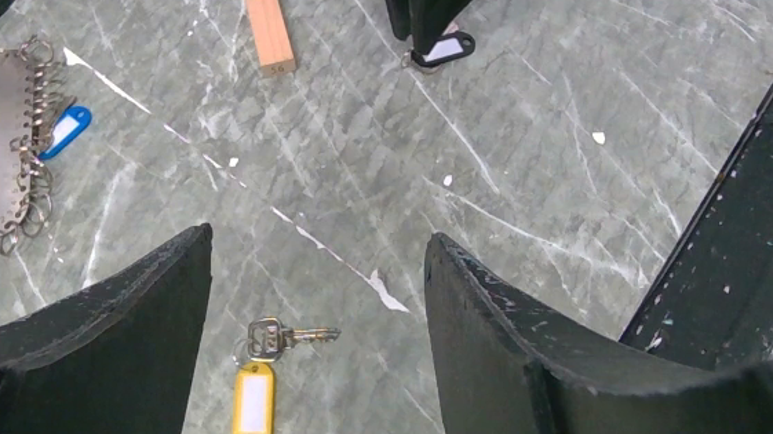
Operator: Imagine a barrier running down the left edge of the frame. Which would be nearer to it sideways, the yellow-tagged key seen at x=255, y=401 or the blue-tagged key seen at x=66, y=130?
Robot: the blue-tagged key
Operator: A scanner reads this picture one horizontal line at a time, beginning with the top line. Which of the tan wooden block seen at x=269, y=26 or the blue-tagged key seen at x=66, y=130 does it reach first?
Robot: the tan wooden block
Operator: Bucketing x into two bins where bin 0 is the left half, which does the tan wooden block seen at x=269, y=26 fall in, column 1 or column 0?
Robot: column 0
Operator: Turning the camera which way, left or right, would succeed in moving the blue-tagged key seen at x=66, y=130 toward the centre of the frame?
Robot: left
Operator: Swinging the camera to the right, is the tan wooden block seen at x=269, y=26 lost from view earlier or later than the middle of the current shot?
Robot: earlier
